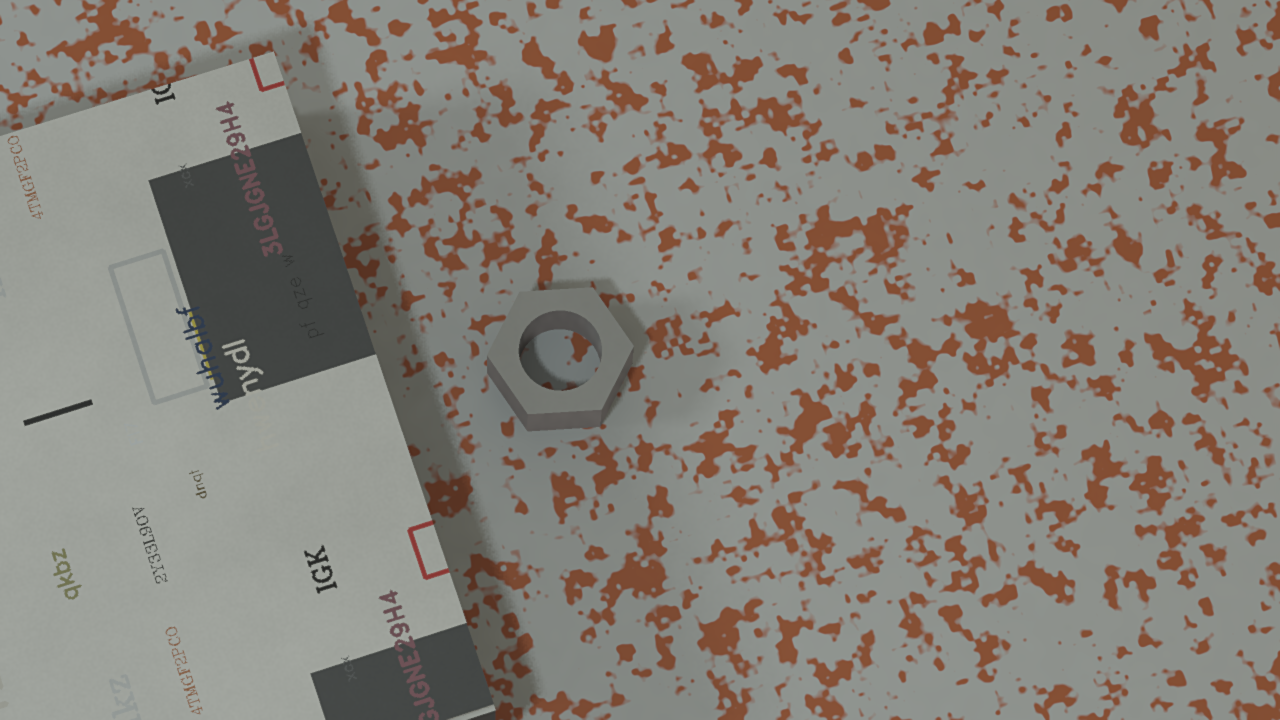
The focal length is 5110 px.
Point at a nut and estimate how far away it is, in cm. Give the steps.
Location: (569, 316)
Endpoints: (487, 363), (632, 354)
Span in the image = √((632 - 487)² + (363 - 354)²) = 145 px
Real span ≈ 2.9 cm
Depth = focal length × real span / span in the image = 5110 × 2.9 / 145 = 102.2 cm
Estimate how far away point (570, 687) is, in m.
1.02
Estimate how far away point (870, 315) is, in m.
1.04
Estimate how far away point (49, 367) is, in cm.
99.9
